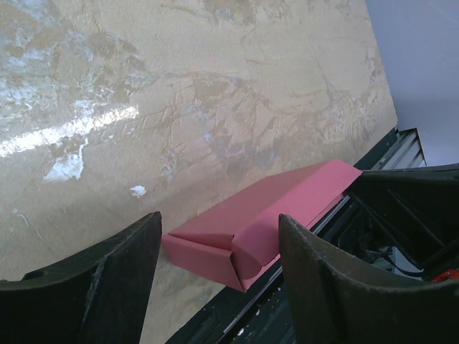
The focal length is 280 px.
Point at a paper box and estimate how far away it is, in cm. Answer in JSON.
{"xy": [228, 245], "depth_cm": 16.2}
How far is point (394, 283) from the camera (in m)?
0.062
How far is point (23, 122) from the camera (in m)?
0.159
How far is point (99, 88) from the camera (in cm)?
18.8
